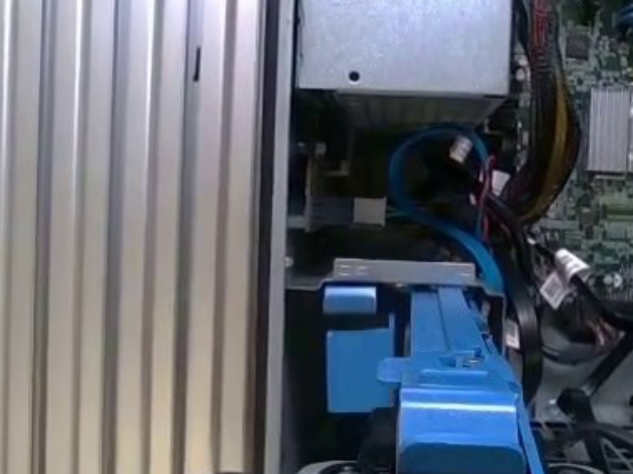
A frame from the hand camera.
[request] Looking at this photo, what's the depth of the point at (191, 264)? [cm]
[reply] It's about 37.0 centimeters away.
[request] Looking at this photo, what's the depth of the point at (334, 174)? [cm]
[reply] It's about 24.5 centimeters away.
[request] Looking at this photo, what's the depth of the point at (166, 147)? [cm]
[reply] It's about 36.9 centimeters away.
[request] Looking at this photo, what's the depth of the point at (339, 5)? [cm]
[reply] It's about 19.2 centimeters away.
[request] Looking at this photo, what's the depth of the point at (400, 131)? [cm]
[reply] It's about 26.4 centimeters away.
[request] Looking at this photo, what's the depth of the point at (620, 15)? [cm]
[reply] It's about 31.2 centimeters away.
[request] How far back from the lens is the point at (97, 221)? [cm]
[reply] About 37.3 centimeters from the camera.
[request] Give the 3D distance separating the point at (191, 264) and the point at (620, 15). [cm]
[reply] About 25.8 centimeters apart.
